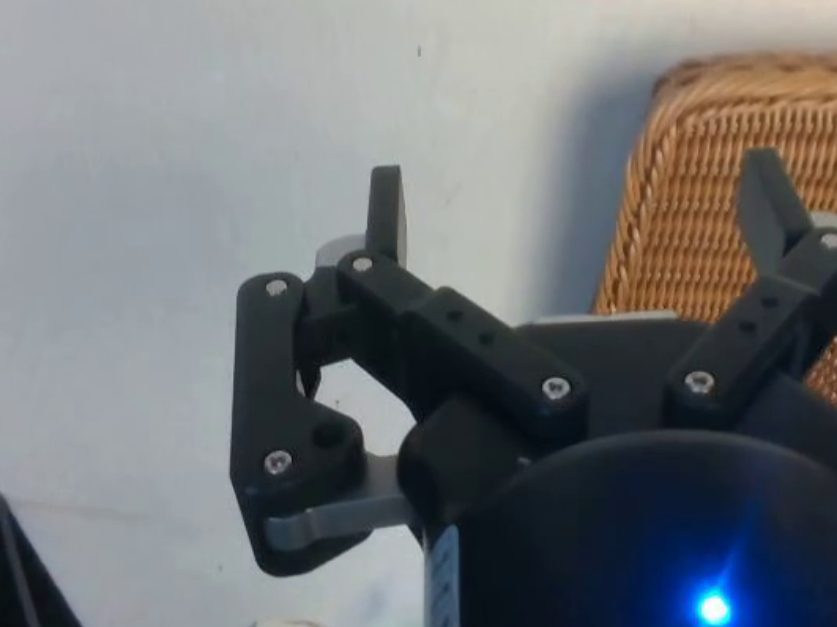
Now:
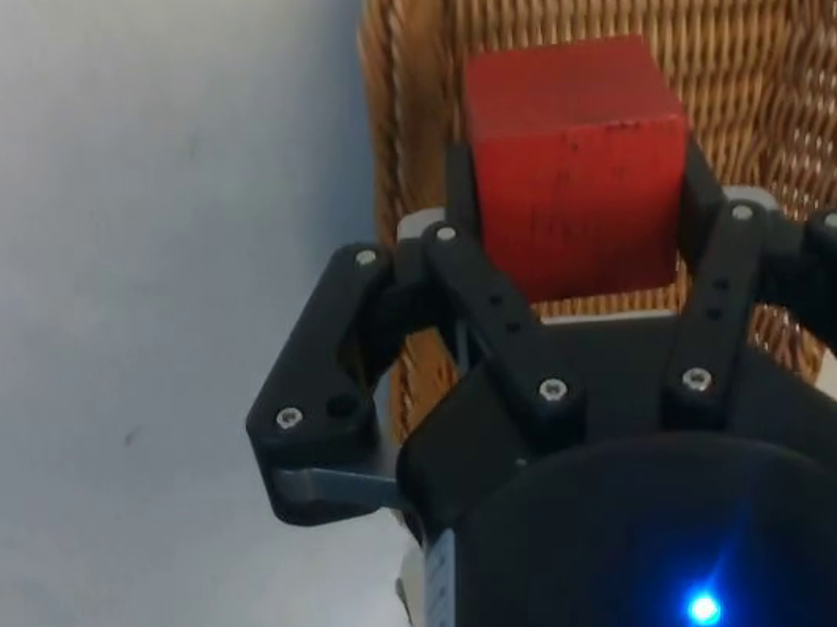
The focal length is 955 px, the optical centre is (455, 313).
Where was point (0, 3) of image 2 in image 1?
[342, 90]
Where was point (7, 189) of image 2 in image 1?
[305, 214]
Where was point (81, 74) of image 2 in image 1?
[384, 141]
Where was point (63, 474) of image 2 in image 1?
hidden
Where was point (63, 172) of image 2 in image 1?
[350, 205]
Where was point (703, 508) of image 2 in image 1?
on the gripper
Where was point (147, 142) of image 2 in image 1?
[417, 189]
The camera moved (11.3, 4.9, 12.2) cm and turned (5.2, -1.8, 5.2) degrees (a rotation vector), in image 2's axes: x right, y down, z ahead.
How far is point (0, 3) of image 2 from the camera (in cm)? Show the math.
In image 1: (342, 90)
Lens distortion: small
Without the rotation = (342, 90) rotated by (-5.2, 1.8, -5.2) degrees = (358, 190)
Shift in x = 358 - 0 = 358 px
Pixels from centre = 358 - 455 = -97 px
Depth = (focal length × move right - pixels from centre × move ahead) / shift = (955 × 11.3 - (-97) × 12.2) / 358 = (10791.5 - (-1183.4)) / 358 = 11974.9 / 358 = 33.4 cm
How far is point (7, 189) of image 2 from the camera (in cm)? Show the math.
In image 1: (305, 214)
Lens distortion: small
Without the rotation = (305, 214) rotated by (-5.2, 1.8, -5.2) degrees = (332, 314)
Shift in x = 332 - 7 = 325 px
Pixels from centre = 332 - 455 = -123 px
Depth = (focal length × move right - pixels from centre × move ahead) / shift = (955 × 11.3 - (-123) × 12.2) / 325 = (10791.5 - (-1500.6)) / 325 = 12292.1 / 325 = 37.8 cm
